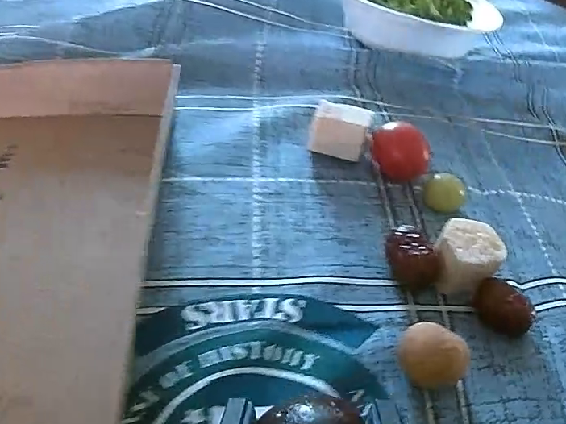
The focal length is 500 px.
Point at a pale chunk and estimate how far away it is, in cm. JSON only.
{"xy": [471, 245], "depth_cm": 21.2}
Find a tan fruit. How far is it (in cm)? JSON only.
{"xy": [433, 355], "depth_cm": 18.0}
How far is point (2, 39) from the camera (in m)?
0.29
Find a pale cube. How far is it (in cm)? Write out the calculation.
Location: (338, 130)
Opposite edges: (311, 123), (368, 138)
Size in the image = √((368 − 311)² + (138 − 123)²) = 59 px
True size ≈ 3.2 cm
Depth = focal length × true size ÷ size in the image = 500 × 3.2 ÷ 59 = 27.1 cm
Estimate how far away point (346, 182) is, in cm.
26.3
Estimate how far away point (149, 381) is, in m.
0.18
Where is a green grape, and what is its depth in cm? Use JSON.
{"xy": [443, 190], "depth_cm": 25.1}
